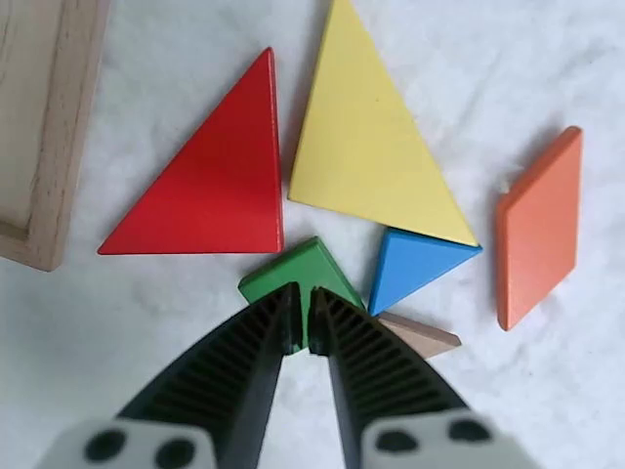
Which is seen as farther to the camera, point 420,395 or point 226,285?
point 226,285

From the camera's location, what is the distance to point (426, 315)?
174mm

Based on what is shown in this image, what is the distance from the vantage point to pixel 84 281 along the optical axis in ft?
0.561

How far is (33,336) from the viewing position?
0.179 m

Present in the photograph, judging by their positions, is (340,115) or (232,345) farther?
(340,115)

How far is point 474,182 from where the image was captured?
15.7 cm

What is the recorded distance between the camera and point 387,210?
0.151 metres

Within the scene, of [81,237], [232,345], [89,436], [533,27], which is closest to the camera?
[89,436]

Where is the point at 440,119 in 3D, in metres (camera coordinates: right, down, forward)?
(0.040, -0.039, 0.150)

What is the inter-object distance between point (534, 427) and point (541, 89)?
14.0cm

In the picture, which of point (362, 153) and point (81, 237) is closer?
point (362, 153)

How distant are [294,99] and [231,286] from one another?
0.074 meters

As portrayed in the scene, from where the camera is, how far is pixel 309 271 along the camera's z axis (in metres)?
0.158

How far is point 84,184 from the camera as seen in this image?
15.8cm

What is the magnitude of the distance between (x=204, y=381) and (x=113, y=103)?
106 millimetres

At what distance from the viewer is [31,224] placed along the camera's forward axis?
158mm

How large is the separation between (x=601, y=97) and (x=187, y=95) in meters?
0.138

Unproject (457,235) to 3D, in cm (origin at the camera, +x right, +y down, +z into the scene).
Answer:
(4.7, 0.0, 15.3)

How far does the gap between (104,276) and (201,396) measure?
0.105 metres

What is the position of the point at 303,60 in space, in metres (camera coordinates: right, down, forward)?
(-0.006, -0.057, 0.144)

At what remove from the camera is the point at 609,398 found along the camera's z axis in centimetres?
18.6

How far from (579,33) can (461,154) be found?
51 millimetres

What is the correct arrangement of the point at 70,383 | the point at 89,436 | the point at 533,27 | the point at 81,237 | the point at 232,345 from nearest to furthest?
the point at 89,436
the point at 232,345
the point at 533,27
the point at 81,237
the point at 70,383
